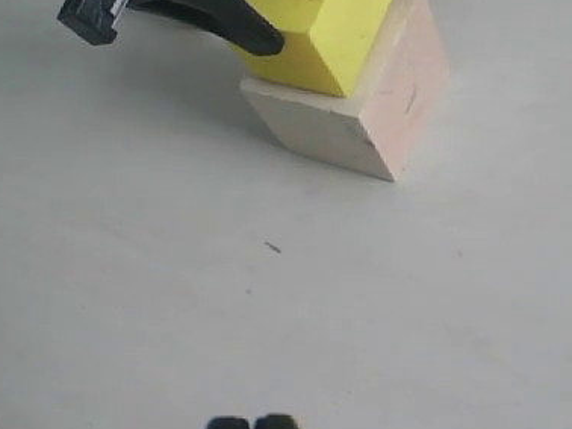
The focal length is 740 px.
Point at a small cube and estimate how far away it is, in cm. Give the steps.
Pixel: (363, 134)
Opposite edges: (288, 148), (444, 54)
Span in the image = √((444 − 288)² + (148 − 54)²) = 182 px
Actual span ≈ 10.7 cm
Depth = focal length × actual span ÷ span in the image = 740 × 10.7 ÷ 182 = 43.5 cm
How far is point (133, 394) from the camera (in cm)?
47.9
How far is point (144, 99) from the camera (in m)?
0.562
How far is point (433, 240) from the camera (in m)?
0.427
